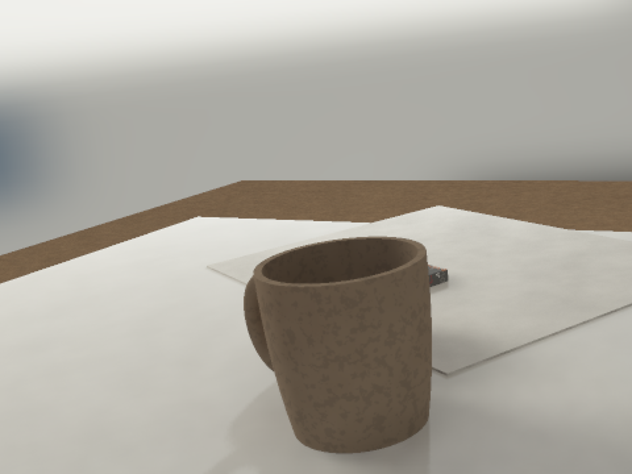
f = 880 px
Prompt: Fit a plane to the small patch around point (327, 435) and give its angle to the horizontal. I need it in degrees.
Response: approx. 80 degrees

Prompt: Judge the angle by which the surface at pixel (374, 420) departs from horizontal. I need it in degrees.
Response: approx. 82 degrees

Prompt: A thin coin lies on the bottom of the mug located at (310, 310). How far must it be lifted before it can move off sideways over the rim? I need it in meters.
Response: approx. 0.089 m

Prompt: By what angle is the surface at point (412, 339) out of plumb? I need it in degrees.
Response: approx. 4 degrees

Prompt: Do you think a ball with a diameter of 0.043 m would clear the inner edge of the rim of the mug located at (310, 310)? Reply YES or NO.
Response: YES

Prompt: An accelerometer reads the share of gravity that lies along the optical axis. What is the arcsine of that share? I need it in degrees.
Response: approx. 13 degrees

